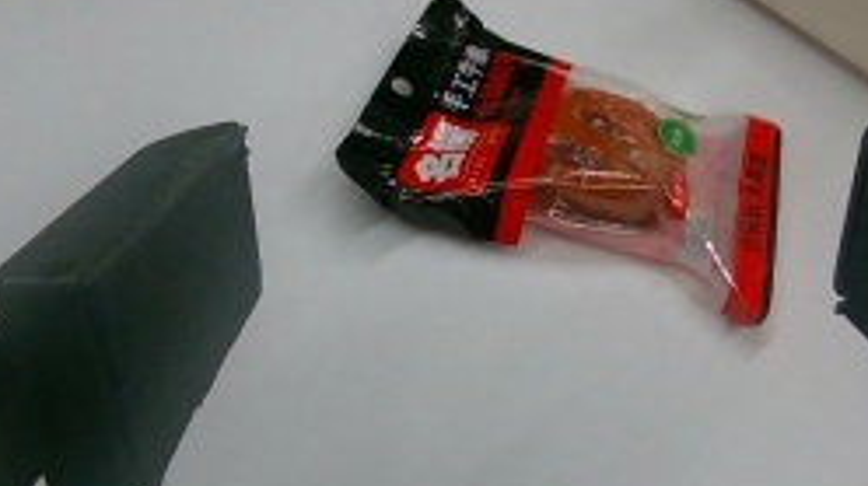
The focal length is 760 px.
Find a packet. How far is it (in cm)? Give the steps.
Location: (502, 141)
Edges: (377, 87), (770, 244)
Size in the image = sqrt((770 - 377)^2 + (244 - 87)^2) = 423 px
Actual size: about 15.2 cm
Distance from the camera = focal length * actual size / size in the image = 760 * 15.2 / 423 = 27.3 cm
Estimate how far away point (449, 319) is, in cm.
24.0
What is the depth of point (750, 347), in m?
0.249
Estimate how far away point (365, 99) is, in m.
0.302
